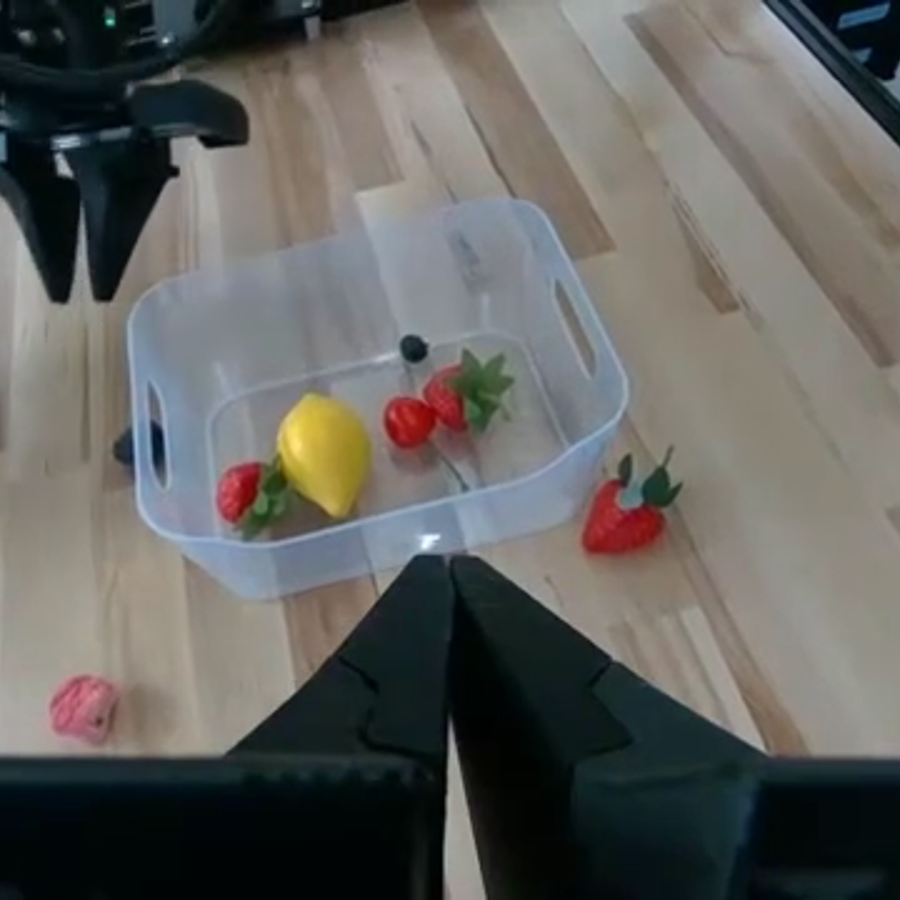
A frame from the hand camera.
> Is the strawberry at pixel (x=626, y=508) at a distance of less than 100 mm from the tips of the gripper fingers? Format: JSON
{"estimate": false}
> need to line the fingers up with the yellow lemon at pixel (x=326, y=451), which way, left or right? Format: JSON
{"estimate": "left"}
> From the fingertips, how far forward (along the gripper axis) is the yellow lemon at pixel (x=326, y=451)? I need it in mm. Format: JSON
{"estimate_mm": 244}
